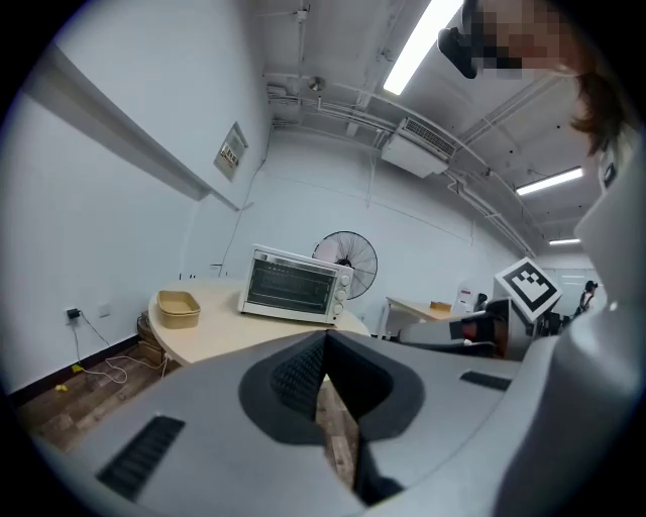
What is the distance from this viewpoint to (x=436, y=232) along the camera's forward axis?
2346 millimetres

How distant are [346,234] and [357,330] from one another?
1.189 meters

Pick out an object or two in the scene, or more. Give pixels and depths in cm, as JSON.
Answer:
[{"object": "toaster oven", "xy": [294, 284], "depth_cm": 57.8}]

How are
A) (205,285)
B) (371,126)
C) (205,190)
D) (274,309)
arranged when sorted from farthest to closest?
(371,126) → (205,190) → (205,285) → (274,309)

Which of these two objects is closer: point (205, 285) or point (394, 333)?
point (205, 285)

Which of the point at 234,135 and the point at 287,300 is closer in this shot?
the point at 287,300

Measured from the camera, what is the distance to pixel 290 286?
576 millimetres

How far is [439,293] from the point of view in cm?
235.2

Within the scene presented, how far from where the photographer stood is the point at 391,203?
223.3 centimetres

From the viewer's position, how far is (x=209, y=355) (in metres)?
0.253

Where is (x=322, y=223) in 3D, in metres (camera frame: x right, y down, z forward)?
(-0.001, -0.499, 2.082)

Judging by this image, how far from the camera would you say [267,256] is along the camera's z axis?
52.3cm

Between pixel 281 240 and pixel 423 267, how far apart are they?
231.8 centimetres

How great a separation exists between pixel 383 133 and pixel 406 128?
1.575 ft

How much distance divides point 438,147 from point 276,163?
2.305 m

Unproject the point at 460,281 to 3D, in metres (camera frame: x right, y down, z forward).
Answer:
(2.778, 0.439, 2.426)

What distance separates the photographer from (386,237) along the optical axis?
2.214 metres

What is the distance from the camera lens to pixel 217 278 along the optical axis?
92.1cm
